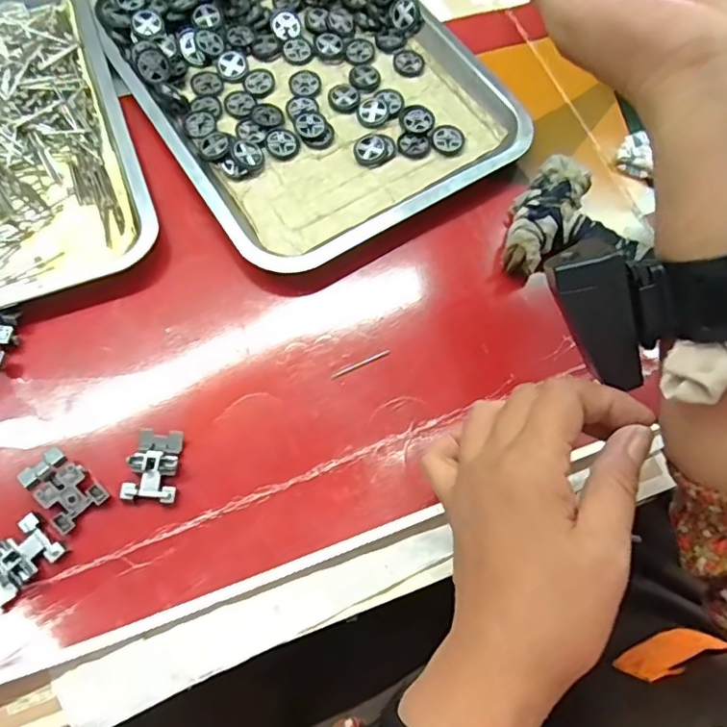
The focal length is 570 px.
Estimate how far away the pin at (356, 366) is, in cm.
39.0
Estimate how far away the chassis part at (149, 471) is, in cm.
35.1
